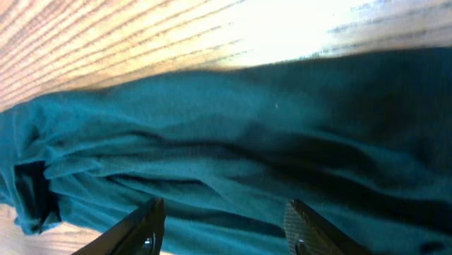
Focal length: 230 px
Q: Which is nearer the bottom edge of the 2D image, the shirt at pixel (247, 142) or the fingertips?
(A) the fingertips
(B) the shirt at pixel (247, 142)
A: A
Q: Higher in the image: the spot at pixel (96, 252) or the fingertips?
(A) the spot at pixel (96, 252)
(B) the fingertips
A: B
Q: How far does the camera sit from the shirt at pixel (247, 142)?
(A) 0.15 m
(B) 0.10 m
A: A
